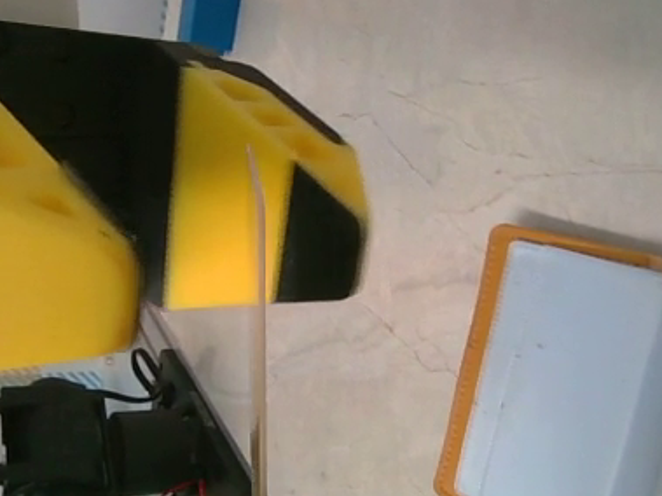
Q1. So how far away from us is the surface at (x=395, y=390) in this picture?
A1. Approximately 30.8 centimeters.

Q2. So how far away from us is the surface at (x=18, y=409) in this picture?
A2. Approximately 42.7 centimeters.

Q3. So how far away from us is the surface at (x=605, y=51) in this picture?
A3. Approximately 22.6 centimeters.

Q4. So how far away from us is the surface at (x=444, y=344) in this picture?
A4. Approximately 28.2 centimeters.

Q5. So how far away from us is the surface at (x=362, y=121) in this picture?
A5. Approximately 34.1 centimeters.

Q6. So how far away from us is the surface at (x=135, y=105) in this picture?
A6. Approximately 16.3 centimeters.

